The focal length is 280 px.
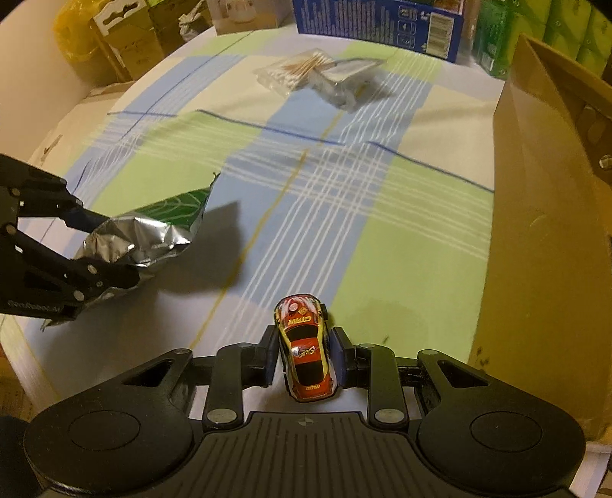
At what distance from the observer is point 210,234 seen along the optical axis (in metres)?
0.230

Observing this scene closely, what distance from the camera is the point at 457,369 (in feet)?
0.249

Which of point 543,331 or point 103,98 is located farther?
point 103,98

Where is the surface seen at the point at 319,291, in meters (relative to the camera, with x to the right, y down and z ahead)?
(0.011, 0.018, 0.201)

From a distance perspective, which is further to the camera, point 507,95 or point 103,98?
point 103,98

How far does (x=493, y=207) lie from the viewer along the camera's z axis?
0.215 metres

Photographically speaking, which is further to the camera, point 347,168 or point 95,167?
point 95,167

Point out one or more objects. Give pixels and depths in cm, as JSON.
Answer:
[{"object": "car", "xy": [306, 352], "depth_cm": 13.4}, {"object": "box", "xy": [542, 229], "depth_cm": 10.9}]

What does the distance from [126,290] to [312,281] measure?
0.460ft

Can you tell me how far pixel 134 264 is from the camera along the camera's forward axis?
0.173 m

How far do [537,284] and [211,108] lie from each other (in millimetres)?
373

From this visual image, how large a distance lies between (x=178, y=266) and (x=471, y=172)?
0.915 feet

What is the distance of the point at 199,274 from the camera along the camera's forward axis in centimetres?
21.6

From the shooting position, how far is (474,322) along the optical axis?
178mm

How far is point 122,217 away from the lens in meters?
0.168

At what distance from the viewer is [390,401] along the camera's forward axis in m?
0.063

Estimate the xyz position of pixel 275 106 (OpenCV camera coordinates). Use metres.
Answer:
(-0.033, -0.185, 0.296)

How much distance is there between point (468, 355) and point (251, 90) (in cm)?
37.2
